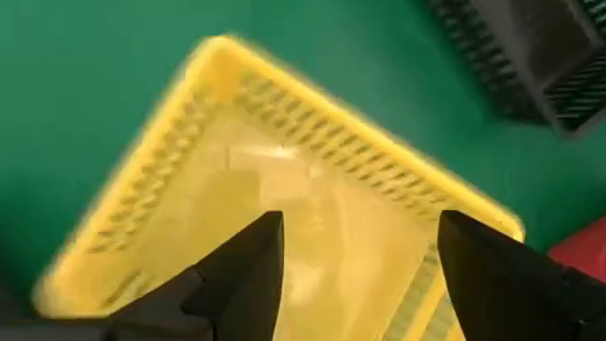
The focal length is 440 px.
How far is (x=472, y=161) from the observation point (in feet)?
0.78

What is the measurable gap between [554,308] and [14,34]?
0.23 meters

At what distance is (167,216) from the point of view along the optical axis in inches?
8.07

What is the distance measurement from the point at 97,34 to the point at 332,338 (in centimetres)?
18.1

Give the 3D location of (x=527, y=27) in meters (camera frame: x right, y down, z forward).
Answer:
(0.129, -0.082, 0.245)

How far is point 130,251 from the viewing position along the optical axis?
20.0 centimetres

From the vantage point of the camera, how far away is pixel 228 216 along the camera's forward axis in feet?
0.69

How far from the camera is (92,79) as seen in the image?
0.20 m

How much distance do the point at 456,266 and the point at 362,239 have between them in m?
0.13

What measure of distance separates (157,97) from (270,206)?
0.242 feet

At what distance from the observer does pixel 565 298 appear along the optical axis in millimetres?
62

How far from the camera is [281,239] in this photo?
0.317 feet

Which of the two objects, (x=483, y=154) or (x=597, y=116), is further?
(x=483, y=154)

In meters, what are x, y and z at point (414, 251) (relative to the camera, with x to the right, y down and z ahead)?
(0.057, 0.041, 0.226)

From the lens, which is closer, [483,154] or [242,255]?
[242,255]

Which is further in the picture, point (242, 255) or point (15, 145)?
point (15, 145)

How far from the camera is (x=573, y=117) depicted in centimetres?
20.7
